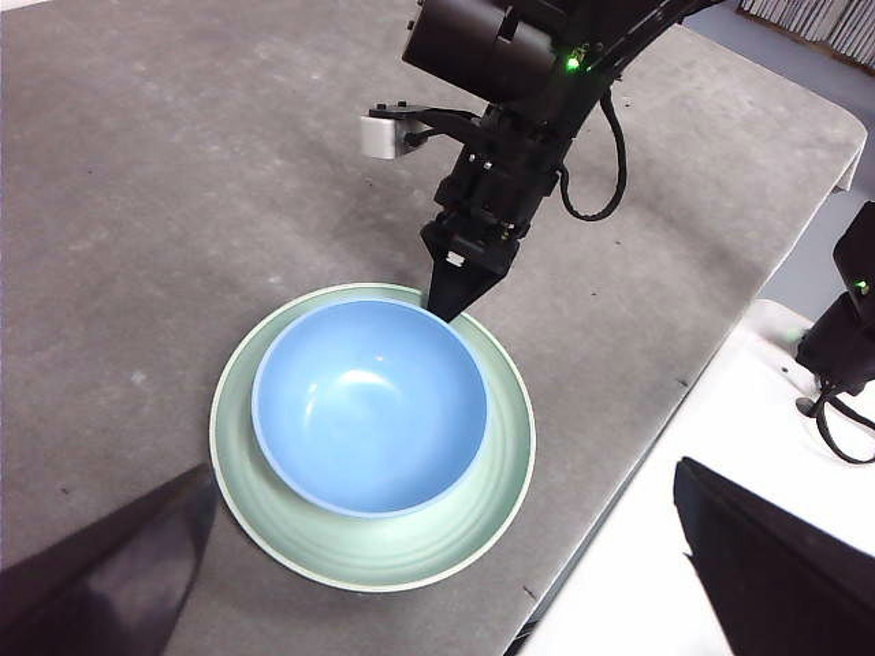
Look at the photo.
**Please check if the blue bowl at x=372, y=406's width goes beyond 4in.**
Yes.

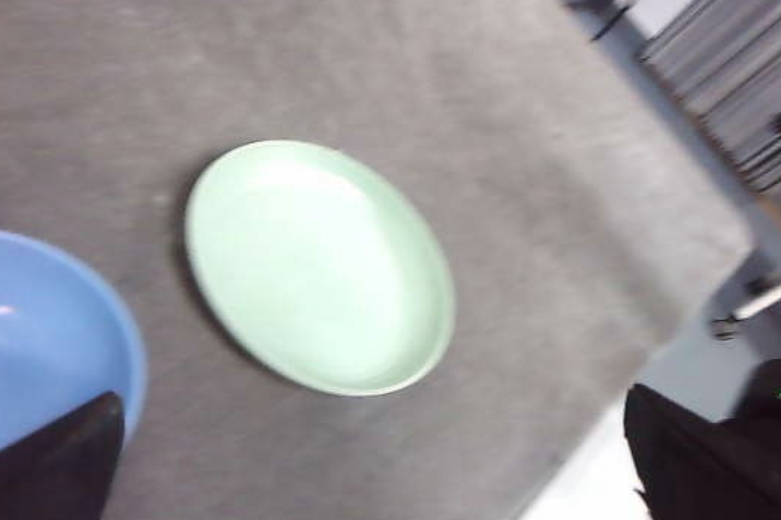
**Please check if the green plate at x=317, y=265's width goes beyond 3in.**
Yes.

